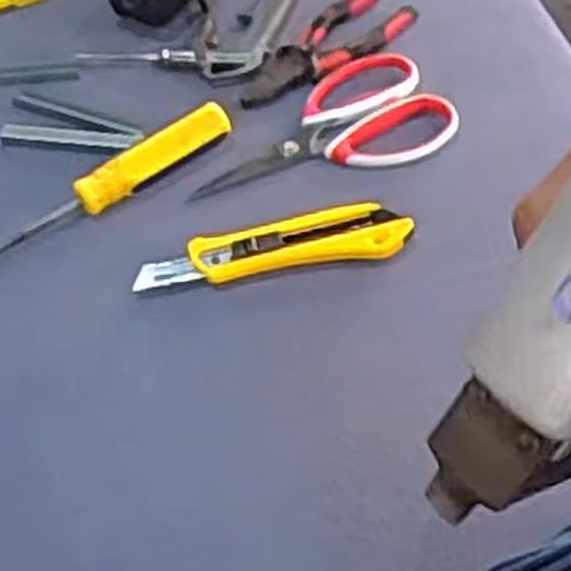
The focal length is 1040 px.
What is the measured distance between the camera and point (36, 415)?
596 mm

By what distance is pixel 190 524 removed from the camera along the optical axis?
564mm

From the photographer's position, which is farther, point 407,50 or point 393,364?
point 407,50

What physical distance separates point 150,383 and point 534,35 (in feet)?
1.319

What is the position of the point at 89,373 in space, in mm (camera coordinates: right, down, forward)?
(-114, 52, 612)

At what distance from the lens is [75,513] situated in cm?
56.7

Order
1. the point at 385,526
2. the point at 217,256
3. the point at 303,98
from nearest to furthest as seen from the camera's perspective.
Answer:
the point at 385,526, the point at 217,256, the point at 303,98

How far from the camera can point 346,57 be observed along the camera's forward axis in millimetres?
761

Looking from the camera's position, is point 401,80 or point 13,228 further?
point 401,80

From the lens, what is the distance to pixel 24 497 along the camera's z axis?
56.9 cm

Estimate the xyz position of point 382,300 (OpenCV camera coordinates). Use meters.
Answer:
(0.060, 0.009, 0.635)

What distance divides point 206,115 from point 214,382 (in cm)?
20.1

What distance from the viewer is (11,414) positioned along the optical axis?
0.595m

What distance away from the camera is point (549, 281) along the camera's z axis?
255 millimetres

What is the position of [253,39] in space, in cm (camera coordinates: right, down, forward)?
(-2.3, -18.1, 77.1)

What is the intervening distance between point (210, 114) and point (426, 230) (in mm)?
169

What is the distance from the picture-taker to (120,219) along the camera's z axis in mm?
681

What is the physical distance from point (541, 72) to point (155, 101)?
28.1cm

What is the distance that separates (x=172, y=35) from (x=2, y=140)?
0.516 ft

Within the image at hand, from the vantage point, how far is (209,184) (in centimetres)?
69.8

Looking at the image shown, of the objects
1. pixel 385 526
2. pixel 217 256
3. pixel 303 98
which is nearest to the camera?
pixel 385 526

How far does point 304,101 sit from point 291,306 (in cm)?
17.9

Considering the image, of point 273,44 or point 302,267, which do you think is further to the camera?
point 273,44
